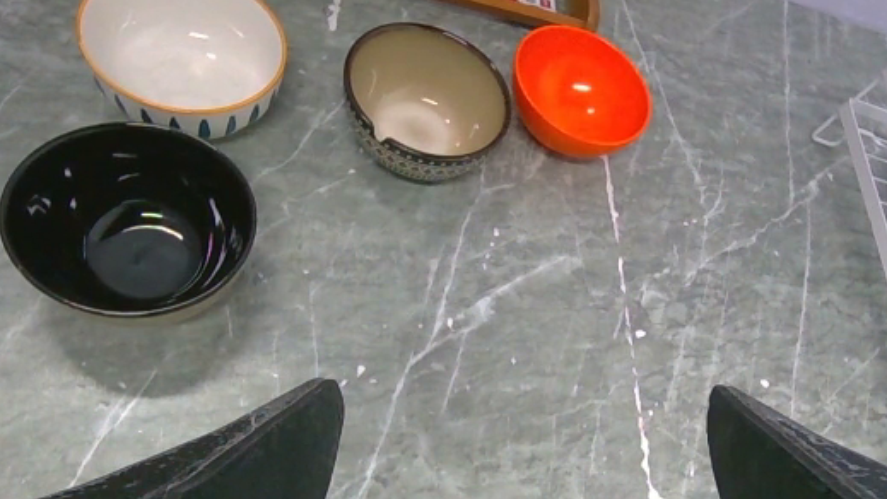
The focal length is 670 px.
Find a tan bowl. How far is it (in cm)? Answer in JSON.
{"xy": [429, 98], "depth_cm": 48.2}
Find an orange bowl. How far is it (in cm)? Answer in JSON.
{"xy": [581, 93], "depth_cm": 54.0}
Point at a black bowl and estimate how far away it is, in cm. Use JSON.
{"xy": [125, 217], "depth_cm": 36.6}
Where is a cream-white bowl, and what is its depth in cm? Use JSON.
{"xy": [182, 46], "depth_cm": 42.7}
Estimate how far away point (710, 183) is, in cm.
59.0
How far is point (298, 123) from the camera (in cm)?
45.7
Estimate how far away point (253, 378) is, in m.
0.379
